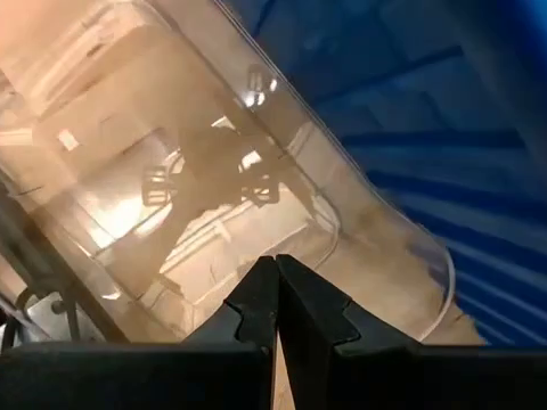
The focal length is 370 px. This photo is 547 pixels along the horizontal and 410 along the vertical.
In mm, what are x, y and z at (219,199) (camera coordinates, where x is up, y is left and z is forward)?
(3, 38, 256)

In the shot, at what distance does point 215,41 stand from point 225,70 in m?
0.019

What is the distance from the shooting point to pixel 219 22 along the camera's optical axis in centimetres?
23.7

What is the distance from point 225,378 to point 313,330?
0.117 ft

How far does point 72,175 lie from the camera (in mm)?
235

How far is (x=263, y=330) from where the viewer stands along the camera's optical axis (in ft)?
0.204

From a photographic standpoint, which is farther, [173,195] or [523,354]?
[173,195]

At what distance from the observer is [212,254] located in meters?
0.261

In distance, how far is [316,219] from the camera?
271mm

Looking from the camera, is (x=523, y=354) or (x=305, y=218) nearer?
(x=523, y=354)

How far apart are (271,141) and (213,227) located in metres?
0.072

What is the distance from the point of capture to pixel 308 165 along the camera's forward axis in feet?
0.864

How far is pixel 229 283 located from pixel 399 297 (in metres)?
0.133

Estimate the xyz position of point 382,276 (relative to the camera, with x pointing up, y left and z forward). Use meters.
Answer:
(-0.055, -0.082, 0.288)

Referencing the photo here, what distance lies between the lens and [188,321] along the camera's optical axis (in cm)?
26.5

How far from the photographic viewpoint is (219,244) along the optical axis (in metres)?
0.261
